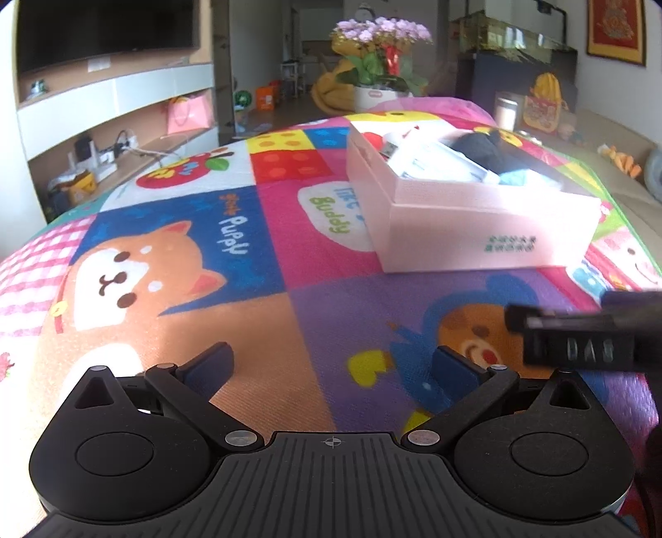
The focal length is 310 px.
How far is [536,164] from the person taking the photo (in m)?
0.267

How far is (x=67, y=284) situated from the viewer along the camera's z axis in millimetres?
193

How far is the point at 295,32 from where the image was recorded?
14.532 feet

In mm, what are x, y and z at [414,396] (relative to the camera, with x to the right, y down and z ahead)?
(40, 59, 137)

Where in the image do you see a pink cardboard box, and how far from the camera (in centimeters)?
(484, 231), 19.3 centimeters

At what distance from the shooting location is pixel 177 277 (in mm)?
206

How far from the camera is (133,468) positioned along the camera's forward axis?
43 millimetres

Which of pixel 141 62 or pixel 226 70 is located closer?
pixel 141 62

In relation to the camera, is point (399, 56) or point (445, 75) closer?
point (399, 56)

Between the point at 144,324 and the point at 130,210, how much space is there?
0.636ft

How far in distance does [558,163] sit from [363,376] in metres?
0.618

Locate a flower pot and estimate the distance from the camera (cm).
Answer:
(381, 62), 103.9 cm

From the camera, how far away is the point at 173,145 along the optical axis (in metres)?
1.595

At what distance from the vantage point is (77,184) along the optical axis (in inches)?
37.66

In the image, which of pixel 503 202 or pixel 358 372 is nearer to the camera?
pixel 358 372

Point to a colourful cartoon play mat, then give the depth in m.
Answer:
[265,247], 0.236 m

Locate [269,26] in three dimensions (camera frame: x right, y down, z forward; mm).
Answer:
(-937, -3742, 3534)

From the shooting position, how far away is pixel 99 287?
194 mm

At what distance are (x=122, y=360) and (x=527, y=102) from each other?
2260mm

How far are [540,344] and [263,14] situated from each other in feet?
16.262
